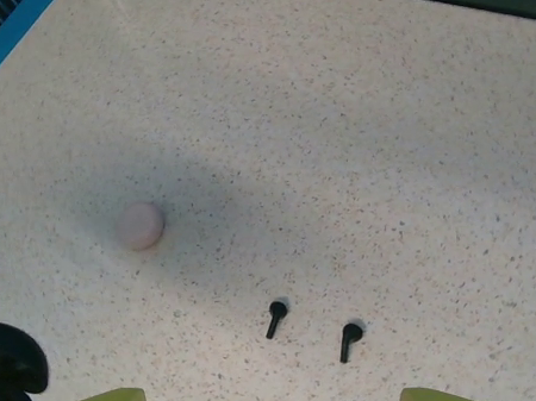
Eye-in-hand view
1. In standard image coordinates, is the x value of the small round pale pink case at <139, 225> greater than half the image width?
No
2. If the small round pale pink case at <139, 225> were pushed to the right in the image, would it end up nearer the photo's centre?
Yes
